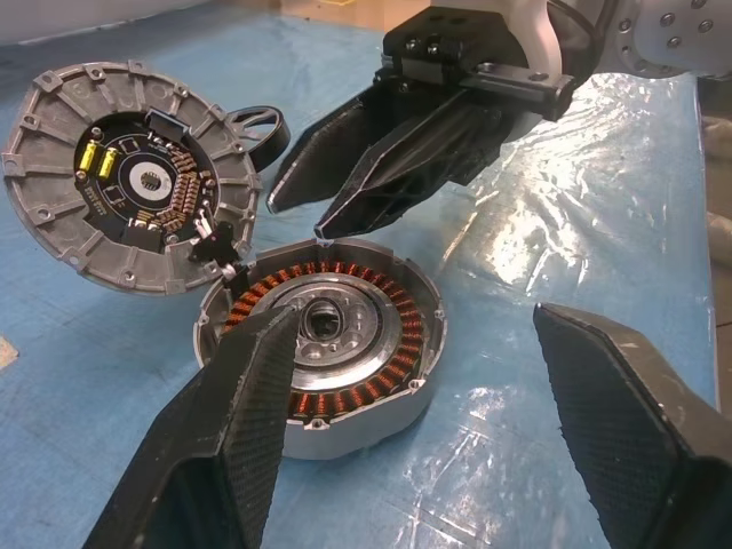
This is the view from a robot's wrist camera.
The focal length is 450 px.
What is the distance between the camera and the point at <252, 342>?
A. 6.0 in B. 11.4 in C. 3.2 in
C
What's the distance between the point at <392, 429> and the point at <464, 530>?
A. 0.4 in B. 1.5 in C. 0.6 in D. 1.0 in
B
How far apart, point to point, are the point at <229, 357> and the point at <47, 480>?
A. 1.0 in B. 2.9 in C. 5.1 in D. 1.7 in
C
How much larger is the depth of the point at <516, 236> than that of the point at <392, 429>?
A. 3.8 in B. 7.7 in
A
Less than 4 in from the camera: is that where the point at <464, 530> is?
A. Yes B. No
B
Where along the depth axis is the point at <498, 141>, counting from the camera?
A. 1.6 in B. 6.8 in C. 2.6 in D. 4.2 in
B
